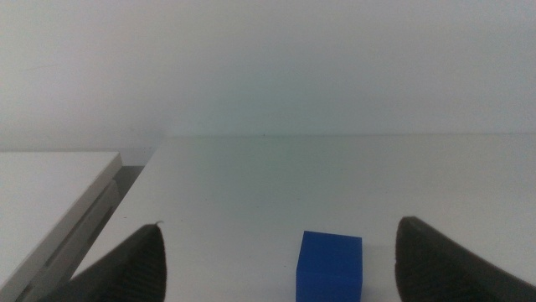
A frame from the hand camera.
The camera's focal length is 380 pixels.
[request] Which way should I jog the tool to line it up with the blue cube @ 330,261, left or right?
[reply] right
[request] What vertical correction in the tool frame aligns the tool tip with the blue cube @ 330,261, in inches?
[reply] down by 4.5 in
[request] How far does the hand have to reach forward to get level with the blue cube @ 330,261, in inches?
[reply] 5.8 in
